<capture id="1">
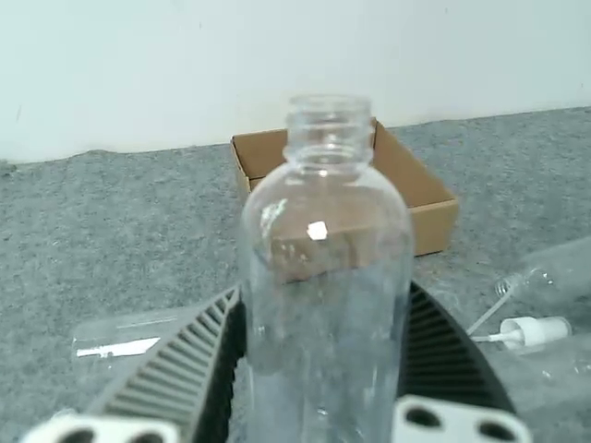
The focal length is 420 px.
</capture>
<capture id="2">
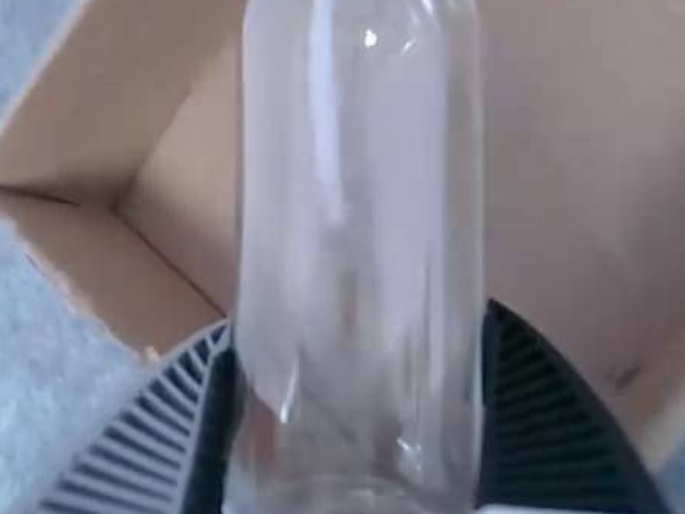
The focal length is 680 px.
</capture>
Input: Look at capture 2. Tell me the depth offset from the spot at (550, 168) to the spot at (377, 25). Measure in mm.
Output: -65 millimeters
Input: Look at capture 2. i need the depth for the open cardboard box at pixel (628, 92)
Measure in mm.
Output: 177 millimeters
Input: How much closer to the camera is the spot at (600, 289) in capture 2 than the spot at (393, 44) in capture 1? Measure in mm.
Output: 348 millimeters
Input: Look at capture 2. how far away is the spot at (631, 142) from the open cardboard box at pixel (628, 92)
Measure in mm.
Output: 13 millimeters
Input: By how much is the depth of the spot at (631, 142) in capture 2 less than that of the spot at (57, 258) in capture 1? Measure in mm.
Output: 203 millimeters
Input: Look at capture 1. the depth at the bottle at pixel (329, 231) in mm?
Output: 101 millimeters
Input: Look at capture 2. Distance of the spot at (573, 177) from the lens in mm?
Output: 181 millimeters
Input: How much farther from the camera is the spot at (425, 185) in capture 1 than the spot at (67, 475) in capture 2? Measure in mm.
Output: 301 millimeters
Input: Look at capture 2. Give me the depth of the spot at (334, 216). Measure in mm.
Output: 116 millimeters
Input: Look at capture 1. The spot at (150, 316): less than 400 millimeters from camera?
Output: yes
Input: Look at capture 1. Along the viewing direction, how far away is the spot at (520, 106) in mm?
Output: 601 millimeters
